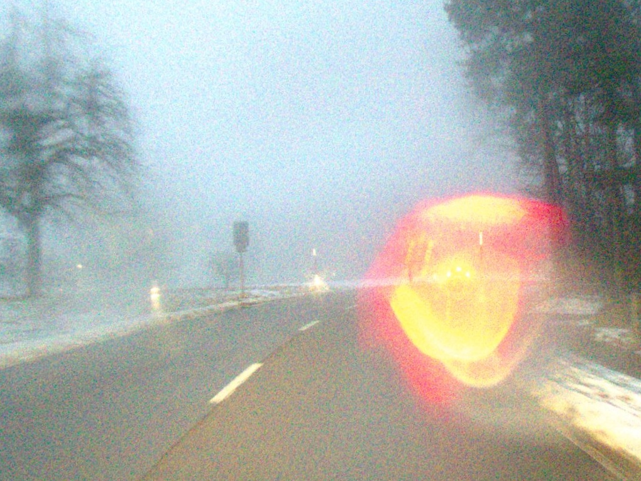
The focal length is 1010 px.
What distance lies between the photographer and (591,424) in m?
9.42

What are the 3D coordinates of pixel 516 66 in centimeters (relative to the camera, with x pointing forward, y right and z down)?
(3727, 724, -609)

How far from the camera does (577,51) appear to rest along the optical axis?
123 feet

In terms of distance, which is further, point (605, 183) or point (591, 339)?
point (605, 183)

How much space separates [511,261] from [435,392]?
14.1m

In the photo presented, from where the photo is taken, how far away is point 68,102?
39479mm

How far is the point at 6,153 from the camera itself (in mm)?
36394

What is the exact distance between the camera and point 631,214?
124ft

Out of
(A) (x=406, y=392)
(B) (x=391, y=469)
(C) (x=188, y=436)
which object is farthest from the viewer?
(A) (x=406, y=392)

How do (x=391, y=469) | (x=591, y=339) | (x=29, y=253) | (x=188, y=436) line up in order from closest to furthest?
(x=391, y=469) < (x=188, y=436) < (x=591, y=339) < (x=29, y=253)

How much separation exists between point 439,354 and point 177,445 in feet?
31.3

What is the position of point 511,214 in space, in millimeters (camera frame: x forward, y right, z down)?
(25956, 4906, -628)

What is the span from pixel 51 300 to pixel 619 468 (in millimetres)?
35909

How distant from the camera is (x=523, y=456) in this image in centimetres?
839

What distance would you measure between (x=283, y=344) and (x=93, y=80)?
2623 centimetres

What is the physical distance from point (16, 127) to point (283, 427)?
98.1 ft

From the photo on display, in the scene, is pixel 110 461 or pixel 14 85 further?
pixel 14 85

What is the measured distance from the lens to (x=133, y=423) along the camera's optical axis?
9.62 m

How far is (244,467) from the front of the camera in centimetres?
773

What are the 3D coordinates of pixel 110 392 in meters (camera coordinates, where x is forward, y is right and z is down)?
(12.30, -2.53, 1.74)

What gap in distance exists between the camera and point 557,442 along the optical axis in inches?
353

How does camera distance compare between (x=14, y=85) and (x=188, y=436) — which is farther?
(x=14, y=85)

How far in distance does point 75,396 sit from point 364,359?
5.80m
